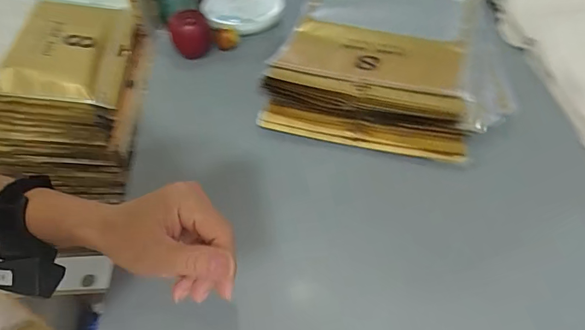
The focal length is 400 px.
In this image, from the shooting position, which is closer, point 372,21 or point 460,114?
point 460,114

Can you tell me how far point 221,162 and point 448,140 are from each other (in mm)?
262

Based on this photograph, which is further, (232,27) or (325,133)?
(232,27)

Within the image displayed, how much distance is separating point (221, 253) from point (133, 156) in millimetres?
278

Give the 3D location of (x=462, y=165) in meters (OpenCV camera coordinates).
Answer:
(0.185, 0.000, 0.462)

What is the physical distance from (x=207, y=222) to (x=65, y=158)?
1.325 feet

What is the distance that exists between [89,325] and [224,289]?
0.895m

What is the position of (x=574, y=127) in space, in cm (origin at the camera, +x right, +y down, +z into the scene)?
(32.7, -4.4, 49.9)

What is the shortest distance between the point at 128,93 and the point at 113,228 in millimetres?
320

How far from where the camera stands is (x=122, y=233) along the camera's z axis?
0.991 feet

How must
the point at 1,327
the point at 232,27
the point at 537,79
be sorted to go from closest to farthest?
1. the point at 537,79
2. the point at 232,27
3. the point at 1,327

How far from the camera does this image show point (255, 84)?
1.842 feet

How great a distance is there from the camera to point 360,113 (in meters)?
0.488

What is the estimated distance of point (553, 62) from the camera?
57.3 cm

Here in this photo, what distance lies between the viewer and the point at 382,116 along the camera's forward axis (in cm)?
48.5

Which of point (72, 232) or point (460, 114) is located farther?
point (460, 114)

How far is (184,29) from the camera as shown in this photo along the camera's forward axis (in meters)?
0.581

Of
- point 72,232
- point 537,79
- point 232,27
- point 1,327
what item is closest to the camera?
point 72,232

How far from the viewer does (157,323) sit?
1.199ft

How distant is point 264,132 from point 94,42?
0.309 m

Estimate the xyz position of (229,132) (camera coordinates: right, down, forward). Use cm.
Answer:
(-8.0, -4.1, 50.7)

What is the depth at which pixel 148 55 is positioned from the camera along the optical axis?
2.102 ft

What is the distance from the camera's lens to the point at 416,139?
1.553ft
